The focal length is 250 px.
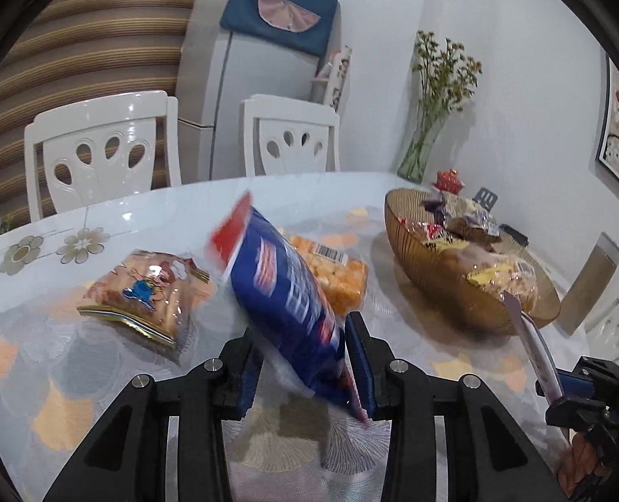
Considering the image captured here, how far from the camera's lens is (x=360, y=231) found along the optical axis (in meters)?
0.35

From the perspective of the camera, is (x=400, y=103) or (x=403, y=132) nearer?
(x=400, y=103)

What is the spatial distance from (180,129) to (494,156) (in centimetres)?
136.6

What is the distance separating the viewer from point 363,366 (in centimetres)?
8.0

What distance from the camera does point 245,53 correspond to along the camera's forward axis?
2.377 ft

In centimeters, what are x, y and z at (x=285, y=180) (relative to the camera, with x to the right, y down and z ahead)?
(-4.9, -14.1, 48.7)

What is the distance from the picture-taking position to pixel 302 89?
99.4 centimetres

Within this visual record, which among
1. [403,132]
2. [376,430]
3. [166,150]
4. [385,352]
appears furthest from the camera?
[403,132]

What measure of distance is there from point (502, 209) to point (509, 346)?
0.69 m

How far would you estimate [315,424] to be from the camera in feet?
0.40

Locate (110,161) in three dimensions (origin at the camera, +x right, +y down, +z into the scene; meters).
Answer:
(-0.403, -0.184, 0.363)

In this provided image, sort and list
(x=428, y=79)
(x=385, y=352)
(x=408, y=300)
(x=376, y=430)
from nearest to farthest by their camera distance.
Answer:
(x=385, y=352), (x=376, y=430), (x=408, y=300), (x=428, y=79)

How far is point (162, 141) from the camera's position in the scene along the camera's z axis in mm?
444

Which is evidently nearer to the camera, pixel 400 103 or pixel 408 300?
pixel 408 300

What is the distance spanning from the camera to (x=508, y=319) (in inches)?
6.29

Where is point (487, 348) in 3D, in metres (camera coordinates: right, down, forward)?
(0.188, 0.101, 0.198)

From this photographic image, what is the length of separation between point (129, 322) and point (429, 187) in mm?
924

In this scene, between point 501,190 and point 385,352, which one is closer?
point 385,352

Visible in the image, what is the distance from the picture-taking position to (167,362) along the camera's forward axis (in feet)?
0.43

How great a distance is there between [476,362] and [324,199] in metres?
0.35

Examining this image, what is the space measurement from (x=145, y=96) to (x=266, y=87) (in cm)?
66.0

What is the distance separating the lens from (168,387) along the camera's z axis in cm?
6.5

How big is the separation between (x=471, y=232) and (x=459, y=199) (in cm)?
5.0
